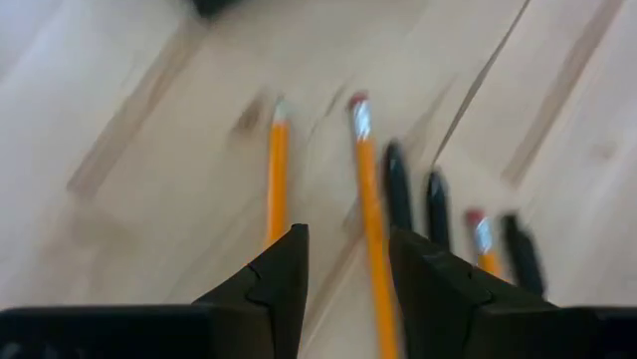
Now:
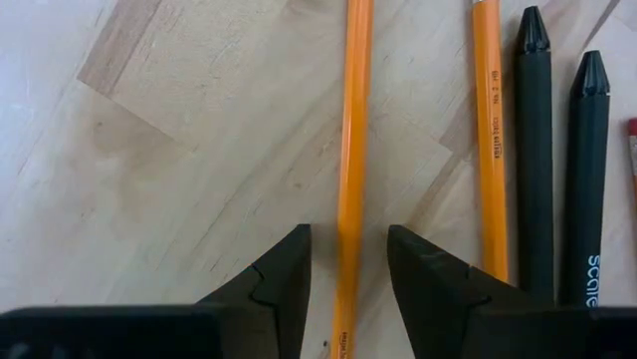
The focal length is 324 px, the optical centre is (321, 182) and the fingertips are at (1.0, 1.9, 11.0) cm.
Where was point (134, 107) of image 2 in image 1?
[111, 207]
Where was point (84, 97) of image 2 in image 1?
[70, 201]
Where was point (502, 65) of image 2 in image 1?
[378, 176]
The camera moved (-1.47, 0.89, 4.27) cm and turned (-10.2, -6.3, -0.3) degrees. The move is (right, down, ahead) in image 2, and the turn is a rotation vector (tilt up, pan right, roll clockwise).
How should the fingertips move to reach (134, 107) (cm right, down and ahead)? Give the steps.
Same point in image 1: (111, 207)
Lens distortion: small
With the camera's turn undone = (111, 207) rotated by (10.2, 6.3, 0.3) degrees = (158, 148)
Disparity in y = 148 - 107 = 41 px
Pixels from centre = 148 - 182 = -34 px
Depth = (focal length * move down - pixels from centre * move ahead) / disparity = (324 * 0.89 - (-34) * 4.27) / 41 = (288.36 - (-145.18)) / 41 = 433.54 / 41 = 10.6 cm
Right of the camera = (x - centre x) * depth / focal length = (134 - 321) * 10.6 / 324 = -6.1 cm
Down from the camera = (y - centre y) * depth / focal length = (107 - 182) * 10.6 / 324 = -2.5 cm
Offset = (right, down, depth) - fingertips = (-6.1, -2.5, 10.6) - (1.0, 1.9, 11.0) = (-7.1, -4.4, -0.4) cm
Is that point where the fingertips would close? no
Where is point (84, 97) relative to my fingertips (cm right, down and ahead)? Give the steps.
Same point in image 1: (70, 201)
Lens distortion: small
With the camera's turn undone = (70, 201) rotated by (10.2, 6.3, 0.3) degrees = (122, 143)
Disparity in y = 143 - 97 = 46 px
Pixels from centre = 143 - 182 = -39 px
Depth = (focal length * move down - pixels from centre * move ahead) / disparity = (324 * 0.89 - (-39) * 4.27) / 46 = (288.36 - (-166.53)) / 46 = 454.89 / 46 = 9.9 cm
Right of the camera ≈ -7.4 cm
Down from the camera ≈ -2.6 cm
Offset = (right, down, depth) - fingertips = (-7.4, -2.6, 9.9) - (1.0, 1.9, 11.0) = (-8.4, -4.5, -1.1) cm
Is that point where the fingertips would close? no
